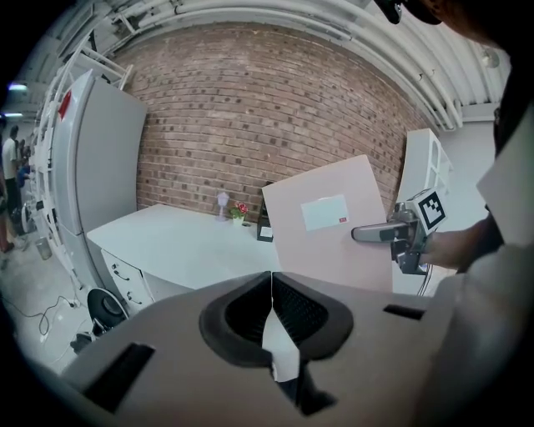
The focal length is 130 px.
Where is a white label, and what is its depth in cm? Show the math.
Position in the image: (328, 223)
Endpoints: (302, 217), (347, 208)
Span in the image = √((347 - 302)² + (217 - 208)²) = 46 px
True span ≈ 9.0 cm
Depth = focal length × true span / span in the image = 130 × 9.0 / 46 = 25.4 cm
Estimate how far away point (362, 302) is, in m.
0.044
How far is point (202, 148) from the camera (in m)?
0.747
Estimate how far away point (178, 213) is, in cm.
76.9
